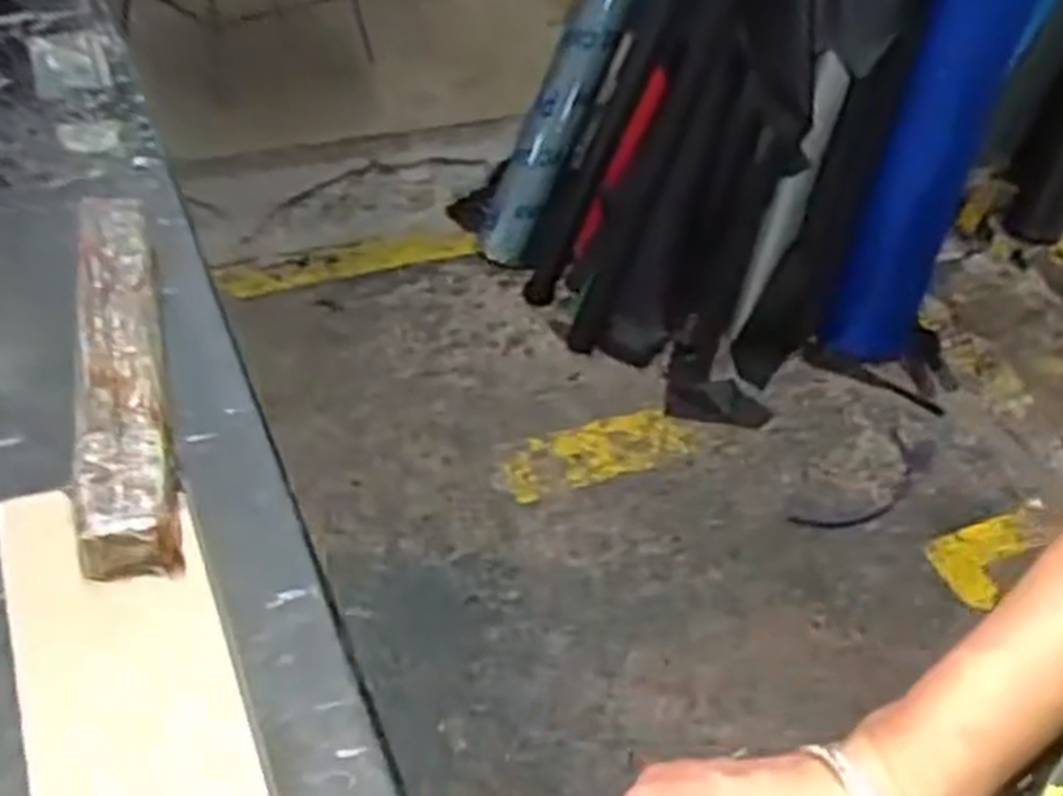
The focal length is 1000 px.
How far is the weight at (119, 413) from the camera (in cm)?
52.2
